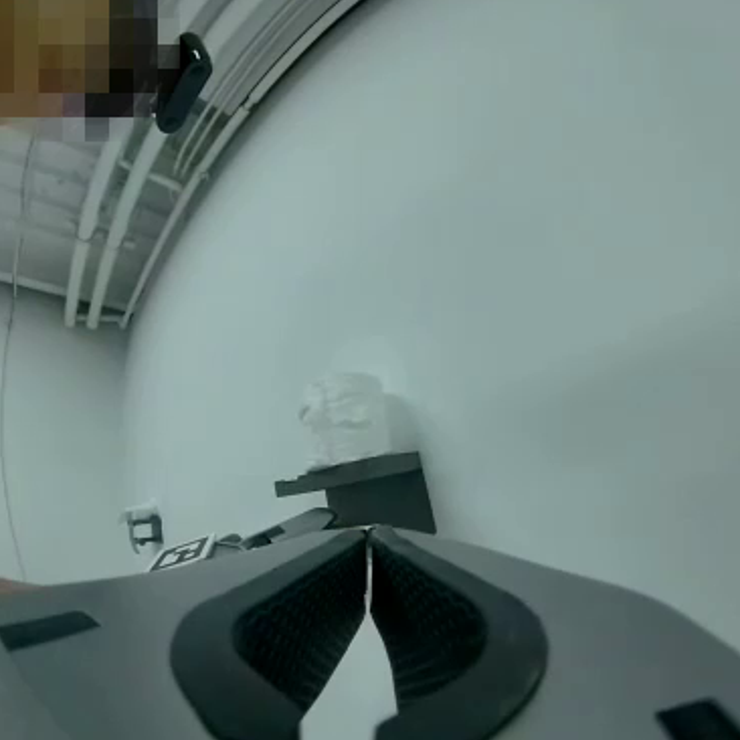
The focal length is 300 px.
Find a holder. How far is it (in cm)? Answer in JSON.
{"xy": [375, 490], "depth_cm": 37.9}
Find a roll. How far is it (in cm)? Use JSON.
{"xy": [344, 403], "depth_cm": 33.0}
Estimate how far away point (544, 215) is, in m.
0.30
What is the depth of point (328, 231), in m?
0.55
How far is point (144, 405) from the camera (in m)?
1.32
